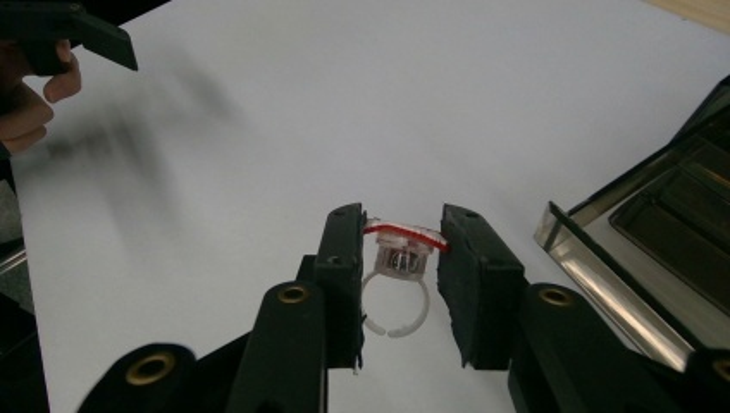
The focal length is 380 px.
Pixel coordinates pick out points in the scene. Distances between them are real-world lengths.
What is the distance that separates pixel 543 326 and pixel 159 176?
309mm

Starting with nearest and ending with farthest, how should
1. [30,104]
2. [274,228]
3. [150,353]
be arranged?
[150,353] < [274,228] < [30,104]

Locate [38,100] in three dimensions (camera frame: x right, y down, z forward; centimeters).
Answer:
(-24.7, -8.0, 28.2)

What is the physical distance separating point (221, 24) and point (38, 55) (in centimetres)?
18.4

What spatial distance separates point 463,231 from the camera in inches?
3.29

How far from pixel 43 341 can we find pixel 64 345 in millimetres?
16

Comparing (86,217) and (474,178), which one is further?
(86,217)

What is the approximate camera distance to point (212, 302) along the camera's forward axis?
0.23m

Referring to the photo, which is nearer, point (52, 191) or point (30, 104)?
point (30, 104)

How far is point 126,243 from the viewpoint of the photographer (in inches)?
10.58

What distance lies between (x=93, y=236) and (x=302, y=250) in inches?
6.57

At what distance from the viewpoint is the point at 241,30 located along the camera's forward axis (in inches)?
15.21

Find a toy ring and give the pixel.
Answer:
[396, 258]

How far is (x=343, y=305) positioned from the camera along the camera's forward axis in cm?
7.3

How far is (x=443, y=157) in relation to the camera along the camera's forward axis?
0.26 meters

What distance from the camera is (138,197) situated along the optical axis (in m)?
0.29

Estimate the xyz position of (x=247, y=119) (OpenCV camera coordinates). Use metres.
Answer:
(-0.098, -0.073, 0.313)

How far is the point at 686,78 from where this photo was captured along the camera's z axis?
25.1 cm
